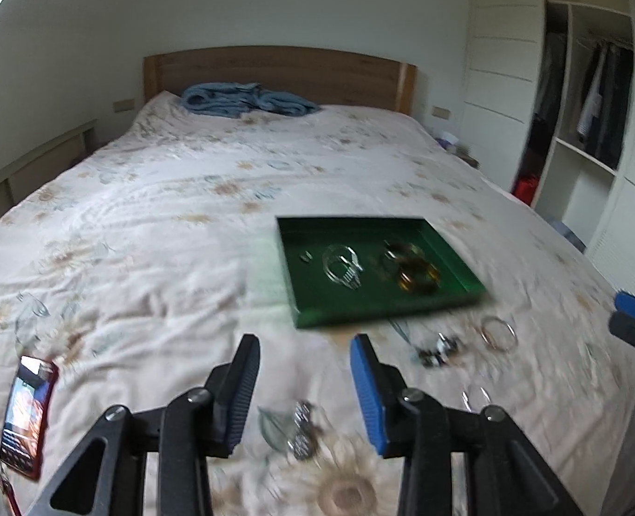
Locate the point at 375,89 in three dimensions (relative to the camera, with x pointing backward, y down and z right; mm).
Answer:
(-1709, -1168, 411)

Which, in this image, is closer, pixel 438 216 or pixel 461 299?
pixel 461 299

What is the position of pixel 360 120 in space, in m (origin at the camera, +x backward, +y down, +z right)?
(-1.450, -0.767, 0.245)

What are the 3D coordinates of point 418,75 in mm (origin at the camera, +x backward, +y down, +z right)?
(-1729, -1371, 767)

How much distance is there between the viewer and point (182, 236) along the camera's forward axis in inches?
18.24

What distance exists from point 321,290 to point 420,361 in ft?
0.54

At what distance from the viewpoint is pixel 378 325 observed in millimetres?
350

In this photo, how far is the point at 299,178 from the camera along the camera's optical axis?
2.430 feet

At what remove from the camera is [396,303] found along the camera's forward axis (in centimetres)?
34.9

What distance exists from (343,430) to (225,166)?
757mm

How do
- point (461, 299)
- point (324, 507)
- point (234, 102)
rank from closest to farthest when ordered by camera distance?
point (324, 507) < point (461, 299) < point (234, 102)

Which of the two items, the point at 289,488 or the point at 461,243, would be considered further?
the point at 461,243

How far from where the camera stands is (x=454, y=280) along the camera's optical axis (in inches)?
17.73

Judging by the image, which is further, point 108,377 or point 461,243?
point 461,243

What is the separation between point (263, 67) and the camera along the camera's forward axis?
150.5cm

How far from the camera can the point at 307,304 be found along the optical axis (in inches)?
14.55

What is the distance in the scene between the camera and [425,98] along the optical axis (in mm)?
1855

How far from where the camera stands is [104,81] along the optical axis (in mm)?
1270

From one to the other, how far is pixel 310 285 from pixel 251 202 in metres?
0.28

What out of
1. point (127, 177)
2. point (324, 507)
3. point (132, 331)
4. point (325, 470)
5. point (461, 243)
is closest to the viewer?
point (324, 507)

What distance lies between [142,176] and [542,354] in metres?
1.03

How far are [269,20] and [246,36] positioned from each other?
18.2 cm

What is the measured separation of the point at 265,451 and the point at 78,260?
1.448 ft
